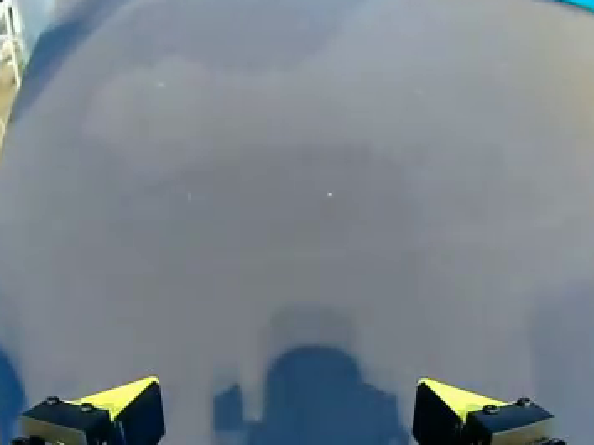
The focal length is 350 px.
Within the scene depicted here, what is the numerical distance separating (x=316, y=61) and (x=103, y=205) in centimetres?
23.2

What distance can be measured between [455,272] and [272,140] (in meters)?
0.176

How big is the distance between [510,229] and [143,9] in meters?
0.474

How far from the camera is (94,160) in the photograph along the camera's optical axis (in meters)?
0.289

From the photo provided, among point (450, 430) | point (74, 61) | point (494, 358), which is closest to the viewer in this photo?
point (450, 430)

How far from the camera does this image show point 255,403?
21.9cm

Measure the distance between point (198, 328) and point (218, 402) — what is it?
0.181ft

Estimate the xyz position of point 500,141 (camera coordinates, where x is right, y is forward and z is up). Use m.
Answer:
(0.183, 0.276, 0.076)

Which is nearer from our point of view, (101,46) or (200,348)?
(200,348)

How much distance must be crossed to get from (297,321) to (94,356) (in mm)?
165

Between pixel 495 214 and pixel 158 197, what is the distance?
10.79 inches

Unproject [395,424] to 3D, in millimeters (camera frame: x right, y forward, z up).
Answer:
(69, 210, -138)

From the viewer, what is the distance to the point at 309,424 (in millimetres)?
213

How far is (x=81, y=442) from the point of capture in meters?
0.057

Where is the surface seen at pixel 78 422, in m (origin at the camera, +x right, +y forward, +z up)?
(-0.051, 0.061, -0.045)

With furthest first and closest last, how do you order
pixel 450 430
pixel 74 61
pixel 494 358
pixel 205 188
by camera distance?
1. pixel 74 61
2. pixel 205 188
3. pixel 494 358
4. pixel 450 430

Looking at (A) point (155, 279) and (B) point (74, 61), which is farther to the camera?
(B) point (74, 61)

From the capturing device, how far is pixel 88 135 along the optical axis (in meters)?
0.300

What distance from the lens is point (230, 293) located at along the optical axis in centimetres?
24.5

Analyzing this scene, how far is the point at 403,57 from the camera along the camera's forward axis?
309 millimetres

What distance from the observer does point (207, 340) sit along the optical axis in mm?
235

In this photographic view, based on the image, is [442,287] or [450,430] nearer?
[450,430]

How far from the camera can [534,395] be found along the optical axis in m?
0.206
